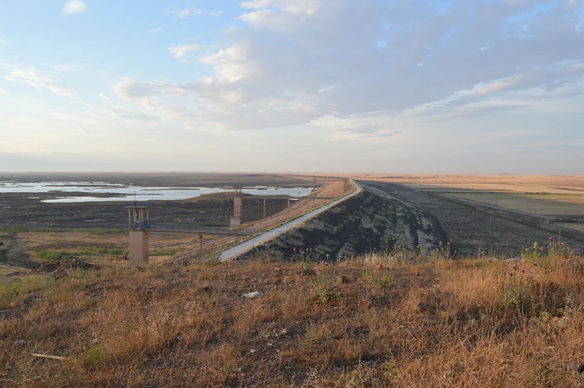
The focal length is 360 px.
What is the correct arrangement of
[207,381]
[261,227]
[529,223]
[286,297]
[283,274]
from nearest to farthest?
[207,381]
[286,297]
[283,274]
[261,227]
[529,223]

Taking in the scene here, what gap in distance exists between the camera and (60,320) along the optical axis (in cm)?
587

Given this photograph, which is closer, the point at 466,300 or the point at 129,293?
the point at 466,300

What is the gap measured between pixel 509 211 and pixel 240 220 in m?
39.8

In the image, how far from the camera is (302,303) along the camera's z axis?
19.6ft

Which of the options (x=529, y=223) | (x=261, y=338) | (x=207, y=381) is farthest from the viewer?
(x=529, y=223)

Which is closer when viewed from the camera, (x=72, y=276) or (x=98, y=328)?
(x=98, y=328)

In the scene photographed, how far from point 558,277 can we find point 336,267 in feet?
15.9

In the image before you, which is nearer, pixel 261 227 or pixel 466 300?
pixel 466 300

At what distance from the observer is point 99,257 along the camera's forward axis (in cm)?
2754

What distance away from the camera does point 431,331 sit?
15.2 ft

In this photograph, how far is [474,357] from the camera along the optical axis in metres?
3.58

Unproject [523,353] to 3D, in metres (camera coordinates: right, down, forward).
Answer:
(2.32, 1.60, 3.62)

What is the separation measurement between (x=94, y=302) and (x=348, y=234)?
23.8 metres

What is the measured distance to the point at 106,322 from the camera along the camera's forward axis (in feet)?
17.9

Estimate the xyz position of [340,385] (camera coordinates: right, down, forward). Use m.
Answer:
(0.47, 1.88, 3.52)

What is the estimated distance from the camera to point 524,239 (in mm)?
33324

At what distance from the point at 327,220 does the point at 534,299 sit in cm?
2506

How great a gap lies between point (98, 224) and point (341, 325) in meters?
53.4

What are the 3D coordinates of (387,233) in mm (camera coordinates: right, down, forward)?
(9145, 3817, 34796)

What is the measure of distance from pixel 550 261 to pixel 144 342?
7.24m

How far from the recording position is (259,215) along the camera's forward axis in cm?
5903

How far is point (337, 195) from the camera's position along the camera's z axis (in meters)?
67.7
